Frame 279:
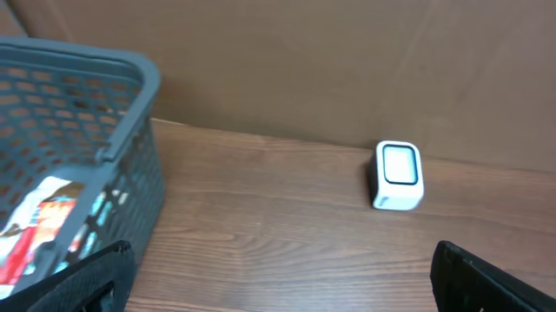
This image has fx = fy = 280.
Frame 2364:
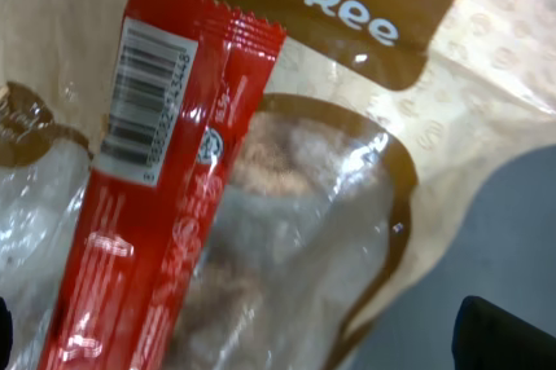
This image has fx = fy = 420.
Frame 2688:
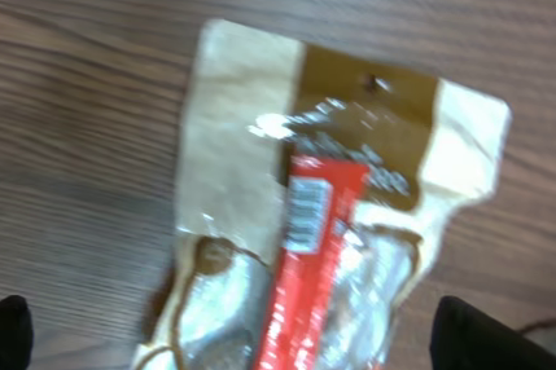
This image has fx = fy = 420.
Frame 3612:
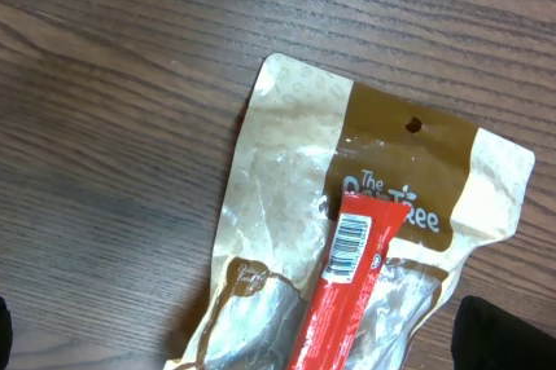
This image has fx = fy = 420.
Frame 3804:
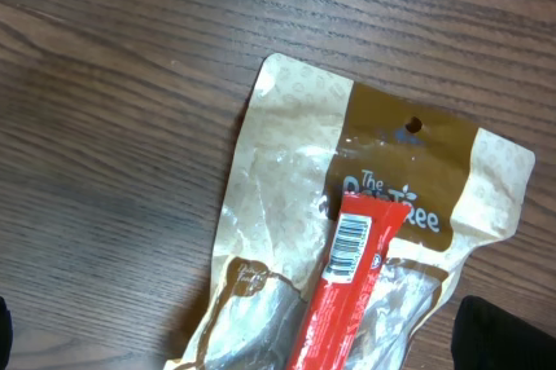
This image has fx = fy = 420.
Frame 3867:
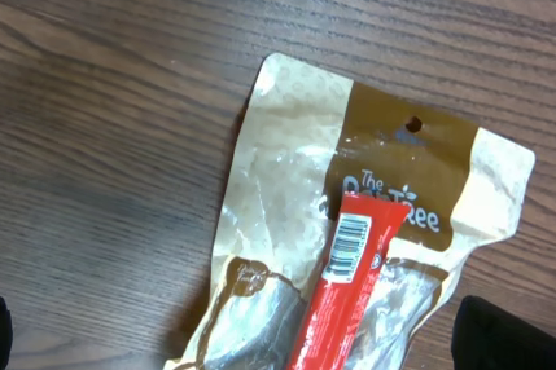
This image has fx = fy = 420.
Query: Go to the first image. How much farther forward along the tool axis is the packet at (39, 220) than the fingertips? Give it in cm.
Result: 19.7
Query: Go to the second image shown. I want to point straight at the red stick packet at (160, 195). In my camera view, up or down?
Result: up
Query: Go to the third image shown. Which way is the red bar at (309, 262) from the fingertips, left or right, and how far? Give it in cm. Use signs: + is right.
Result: 3.7
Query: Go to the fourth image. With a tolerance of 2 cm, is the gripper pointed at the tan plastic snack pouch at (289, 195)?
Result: no
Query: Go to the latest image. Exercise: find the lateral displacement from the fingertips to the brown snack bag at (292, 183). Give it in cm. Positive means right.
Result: 3.2
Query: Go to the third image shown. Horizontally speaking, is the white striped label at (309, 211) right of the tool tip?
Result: yes
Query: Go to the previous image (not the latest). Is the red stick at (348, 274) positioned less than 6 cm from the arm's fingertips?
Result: no
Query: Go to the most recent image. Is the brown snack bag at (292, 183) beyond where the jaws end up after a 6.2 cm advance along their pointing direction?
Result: yes
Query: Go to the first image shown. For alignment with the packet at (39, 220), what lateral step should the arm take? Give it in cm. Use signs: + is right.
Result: -28.8
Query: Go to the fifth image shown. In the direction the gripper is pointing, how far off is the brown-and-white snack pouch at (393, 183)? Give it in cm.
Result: 10.5
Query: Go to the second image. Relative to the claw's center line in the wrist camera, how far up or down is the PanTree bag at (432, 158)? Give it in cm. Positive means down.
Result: -3.0
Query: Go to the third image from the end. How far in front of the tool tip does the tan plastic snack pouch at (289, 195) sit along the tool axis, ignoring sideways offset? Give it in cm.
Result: 10.8
